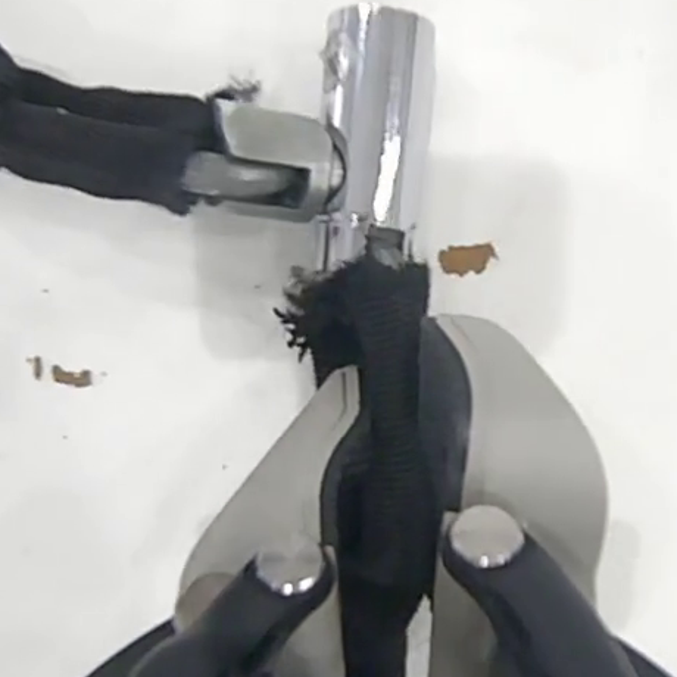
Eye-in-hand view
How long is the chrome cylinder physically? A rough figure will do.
Roughly 39 mm
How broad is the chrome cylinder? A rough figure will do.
Roughly 15 mm
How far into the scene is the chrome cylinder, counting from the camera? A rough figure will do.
Roughly 110 mm
